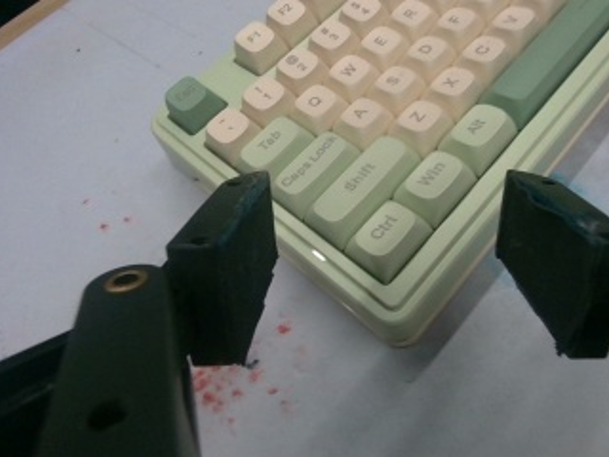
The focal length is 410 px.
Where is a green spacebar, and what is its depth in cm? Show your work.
Position in the image: (520, 90)
Endpoints: (539, 36), (573, 66)
Apparent size = √((573 - 539)² + (66 - 36)²) = 45 px
Physical size ≈ 1.6 cm
Distance from the camera = focal length · physical size / apparent size = 410 · 1.6 / 45 = 14.6 cm
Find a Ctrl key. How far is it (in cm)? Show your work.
Position in the image: (389, 238)
Endpoints: (365, 267), (412, 212)
Apparent size = √((412 - 365)² + (267 - 212)²) = 72 px
Physical size ≈ 2.2 cm
Distance from the camera = focal length · physical size / apparent size = 410 · 2.2 / 72 = 12.5 cm
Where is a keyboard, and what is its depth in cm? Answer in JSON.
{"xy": [387, 99], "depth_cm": 15.0}
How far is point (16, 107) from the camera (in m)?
0.26
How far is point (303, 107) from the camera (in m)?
0.15
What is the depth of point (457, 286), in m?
0.14
